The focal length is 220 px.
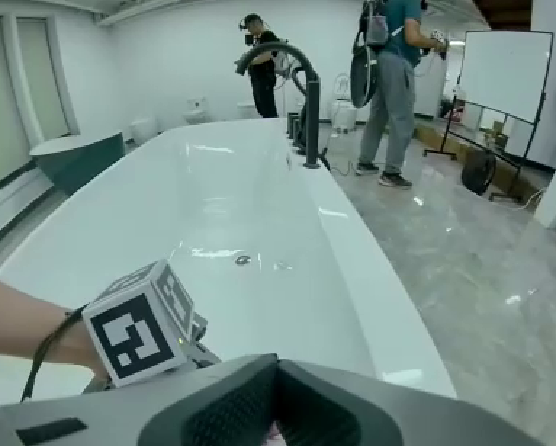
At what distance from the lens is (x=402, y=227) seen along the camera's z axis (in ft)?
4.26

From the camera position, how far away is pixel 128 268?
69.6cm

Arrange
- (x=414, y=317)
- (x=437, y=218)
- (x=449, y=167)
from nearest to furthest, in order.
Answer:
1. (x=414, y=317)
2. (x=437, y=218)
3. (x=449, y=167)

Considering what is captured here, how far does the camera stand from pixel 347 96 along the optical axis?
386.6 cm

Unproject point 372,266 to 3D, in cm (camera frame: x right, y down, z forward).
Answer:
(11.5, 5.1, 25.1)

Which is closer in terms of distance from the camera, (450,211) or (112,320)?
(112,320)

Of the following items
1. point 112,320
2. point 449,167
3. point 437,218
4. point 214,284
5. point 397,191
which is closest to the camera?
point 112,320

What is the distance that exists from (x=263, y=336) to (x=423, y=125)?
13.923 ft

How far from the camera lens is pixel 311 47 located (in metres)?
3.42

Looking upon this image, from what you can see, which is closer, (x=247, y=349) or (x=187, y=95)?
(x=247, y=349)

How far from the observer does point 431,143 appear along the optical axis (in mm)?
3038

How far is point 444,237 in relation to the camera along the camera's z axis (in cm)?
119.1

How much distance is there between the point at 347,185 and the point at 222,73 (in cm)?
334.5

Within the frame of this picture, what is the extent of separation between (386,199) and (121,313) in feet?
5.86

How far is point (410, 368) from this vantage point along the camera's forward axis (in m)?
0.15

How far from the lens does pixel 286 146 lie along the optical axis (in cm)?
73.8

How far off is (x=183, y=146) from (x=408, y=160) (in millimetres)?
2450

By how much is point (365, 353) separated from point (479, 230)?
5.663 feet

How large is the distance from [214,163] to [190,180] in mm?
172

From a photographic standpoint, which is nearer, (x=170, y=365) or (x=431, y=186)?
(x=170, y=365)

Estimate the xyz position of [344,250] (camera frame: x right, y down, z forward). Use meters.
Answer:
(0.088, 0.035, 0.278)

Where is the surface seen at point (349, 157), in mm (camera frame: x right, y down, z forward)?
(826, -777, 2490)

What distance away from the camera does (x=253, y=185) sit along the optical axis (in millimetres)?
1306
